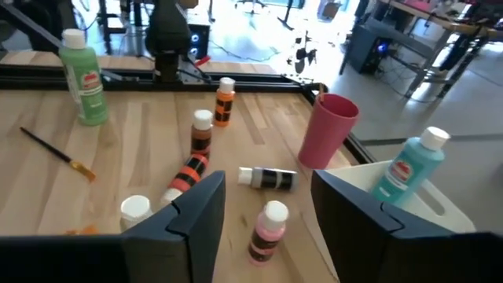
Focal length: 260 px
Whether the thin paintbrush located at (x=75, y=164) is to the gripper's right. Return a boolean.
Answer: false
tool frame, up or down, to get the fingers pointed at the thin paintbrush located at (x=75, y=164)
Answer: down
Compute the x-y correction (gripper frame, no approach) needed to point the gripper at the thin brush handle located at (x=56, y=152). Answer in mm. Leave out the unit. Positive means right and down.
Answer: [-318, 107]
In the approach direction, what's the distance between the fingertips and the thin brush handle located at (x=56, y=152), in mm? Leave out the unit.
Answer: 272
